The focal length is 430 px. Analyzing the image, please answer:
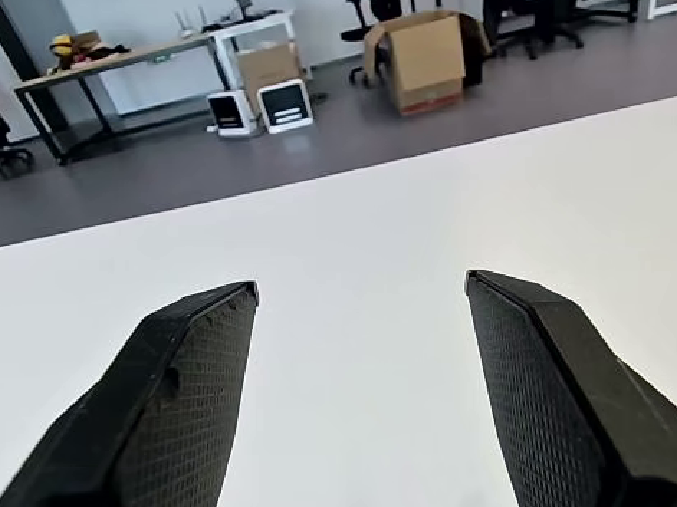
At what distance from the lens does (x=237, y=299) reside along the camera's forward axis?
0.094m

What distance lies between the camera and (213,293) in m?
0.089

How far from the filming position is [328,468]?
18.8 centimetres

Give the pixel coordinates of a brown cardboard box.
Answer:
[426, 55]

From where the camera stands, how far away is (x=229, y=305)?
0.088 m

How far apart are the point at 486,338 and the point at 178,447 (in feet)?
0.199

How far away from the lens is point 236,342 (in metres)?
0.090

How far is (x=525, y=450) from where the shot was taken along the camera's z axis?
70mm

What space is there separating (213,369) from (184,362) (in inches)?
0.43

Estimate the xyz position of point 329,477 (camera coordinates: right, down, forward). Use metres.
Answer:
(-0.004, 0.097, 0.184)

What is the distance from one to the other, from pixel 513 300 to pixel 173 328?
57 mm

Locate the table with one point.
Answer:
[331, 191]

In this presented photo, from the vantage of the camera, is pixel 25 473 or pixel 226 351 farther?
pixel 226 351

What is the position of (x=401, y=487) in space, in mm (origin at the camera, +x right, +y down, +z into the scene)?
(26, 96, 174)

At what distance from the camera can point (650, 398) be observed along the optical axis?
0.057 meters

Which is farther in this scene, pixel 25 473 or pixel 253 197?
pixel 253 197

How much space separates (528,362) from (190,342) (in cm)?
5.4

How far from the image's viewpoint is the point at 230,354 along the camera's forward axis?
86 millimetres
